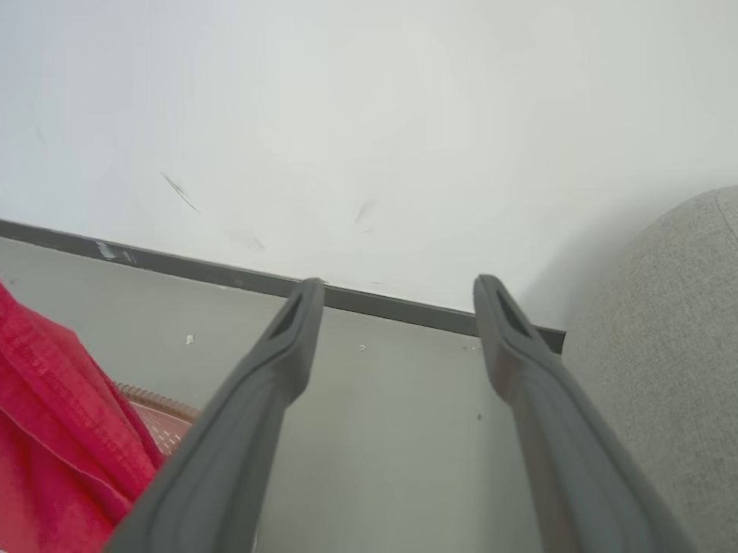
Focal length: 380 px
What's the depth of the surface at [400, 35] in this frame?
30.6 cm

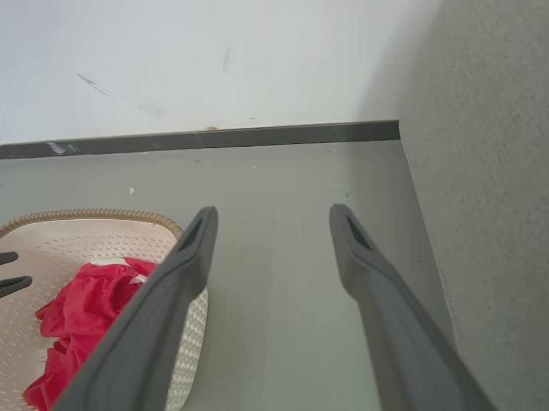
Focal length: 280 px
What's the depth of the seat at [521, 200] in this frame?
17.1 cm

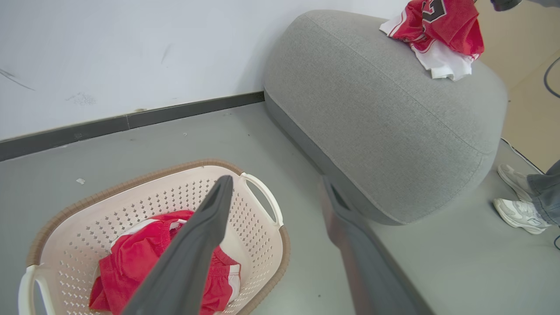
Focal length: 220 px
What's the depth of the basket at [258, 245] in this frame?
38.0 cm

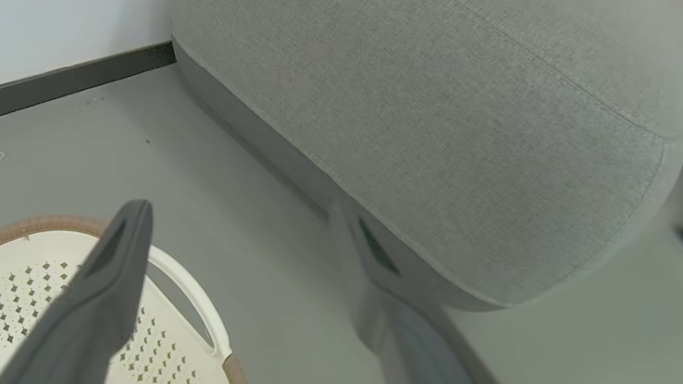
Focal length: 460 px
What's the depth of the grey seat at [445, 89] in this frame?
41.2 cm

